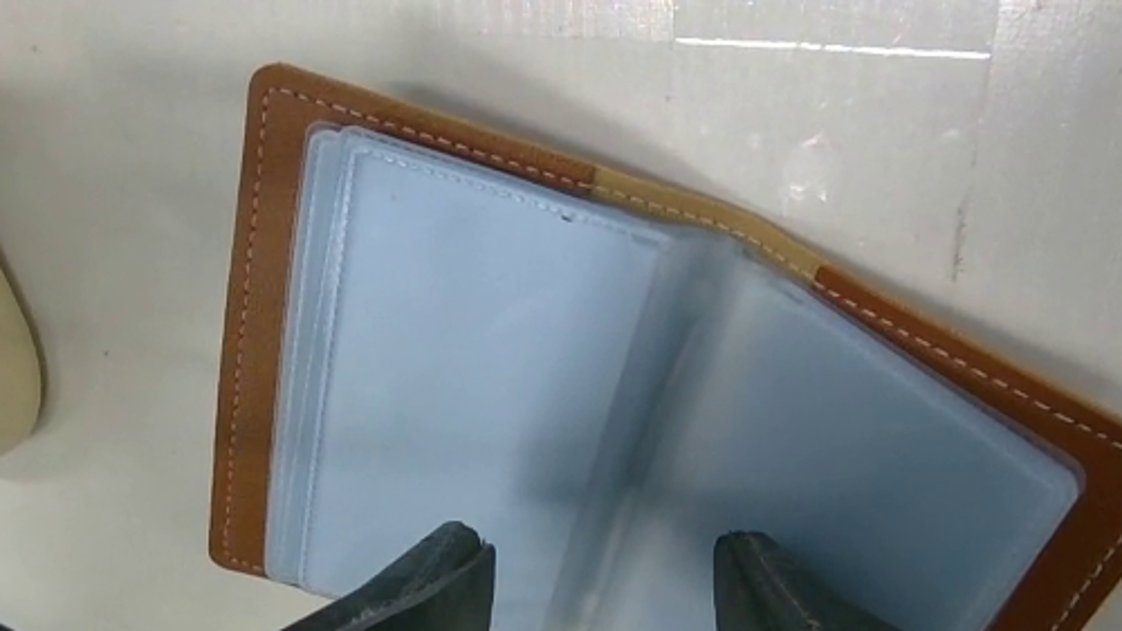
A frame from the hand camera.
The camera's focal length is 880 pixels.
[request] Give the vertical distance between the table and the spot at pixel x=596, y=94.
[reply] 0 centimetres
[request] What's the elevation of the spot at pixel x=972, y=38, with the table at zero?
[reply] 0 centimetres
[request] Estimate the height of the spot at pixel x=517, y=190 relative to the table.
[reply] 2 centimetres
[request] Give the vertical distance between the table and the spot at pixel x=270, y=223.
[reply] 3 centimetres
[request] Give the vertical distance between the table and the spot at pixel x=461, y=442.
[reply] 2 centimetres
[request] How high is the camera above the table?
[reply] 14 centimetres
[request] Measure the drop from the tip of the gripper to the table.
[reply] 3 centimetres
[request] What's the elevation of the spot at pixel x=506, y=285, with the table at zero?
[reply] 2 centimetres
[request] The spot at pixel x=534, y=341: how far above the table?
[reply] 2 centimetres
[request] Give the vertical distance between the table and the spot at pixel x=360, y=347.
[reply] 3 centimetres
